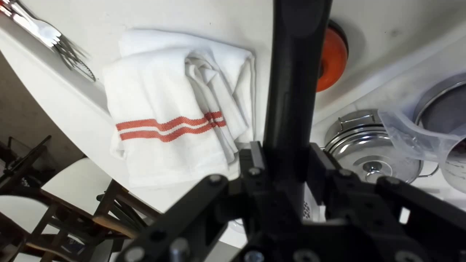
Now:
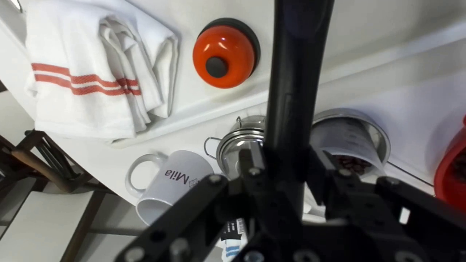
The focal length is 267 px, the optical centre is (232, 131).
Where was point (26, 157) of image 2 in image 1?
[105, 220]
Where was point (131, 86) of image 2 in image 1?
[217, 118]
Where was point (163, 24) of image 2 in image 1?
[238, 46]
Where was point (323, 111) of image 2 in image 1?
[436, 86]
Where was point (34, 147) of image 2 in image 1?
[109, 210]
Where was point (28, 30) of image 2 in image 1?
[107, 93]
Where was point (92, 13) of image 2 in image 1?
[176, 54]
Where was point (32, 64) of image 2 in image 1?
[117, 124]
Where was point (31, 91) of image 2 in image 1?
[118, 152]
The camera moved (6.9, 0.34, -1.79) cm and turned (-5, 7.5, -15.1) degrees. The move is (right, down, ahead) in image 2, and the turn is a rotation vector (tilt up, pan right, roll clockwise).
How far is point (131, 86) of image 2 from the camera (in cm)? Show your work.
Same point in image 1: (217, 118)
Lens distortion: small
Corrected for the turn = (217, 118) rotated by (5, -7.5, 15.1) degrees = (189, 86)
Parallax in x = 189 − 131 = 58 px
Pixels from centre = 189 − 232 = -43 px
Depth = (focal length × move right − pixels from centre × move ahead) / parallax = (267 × 6.9 − (-43) × (-1.79)) / 58 = (1842.3 − 76.97) / 58 = 1765.33 / 58 = 30.4 cm
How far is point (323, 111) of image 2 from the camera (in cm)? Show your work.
Same point in image 1: (436, 86)
Lens distortion: small
Corrected for the turn = (436, 86) rotated by (5, -7.5, 15.1) degrees = (394, 113)
Parallax in x = 394 − 323 = 71 px
Pixels from centre = 394 − 232 = 162 px
Depth = (focal length × move right − pixels from centre × move ahead) / parallax = (267 × 6.9 − 162 × (-1.79)) / 71 = (1842.3 − (-289.98)) / 71 = 2132.28 / 71 = 30.0 cm
